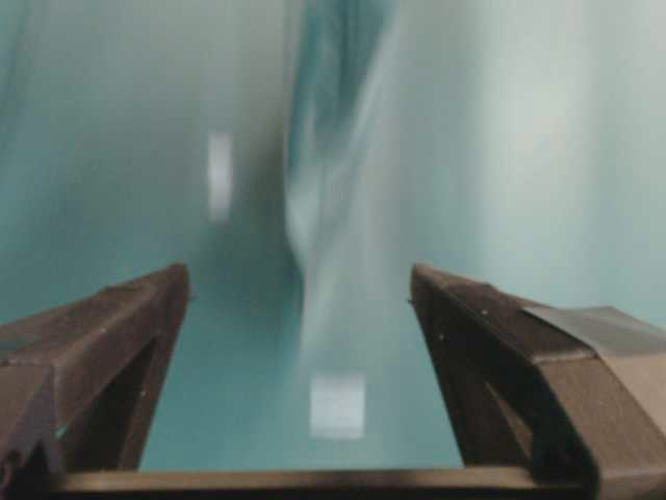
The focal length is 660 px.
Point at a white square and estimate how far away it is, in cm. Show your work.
Pixel: (338, 407)
Opposite edges: (337, 375), (337, 439)
Span in the image = 439 - 375 = 64 px
Physical span ≈ 2.1 cm
Distance from the camera = focal length · physical span / span in the image = 660 · 2.1 / 64 = 21.7 cm
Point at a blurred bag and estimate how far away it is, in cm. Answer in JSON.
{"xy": [333, 156], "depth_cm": 26.3}
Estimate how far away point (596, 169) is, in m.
0.26
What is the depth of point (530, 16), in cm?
29.2
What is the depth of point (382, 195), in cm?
25.6
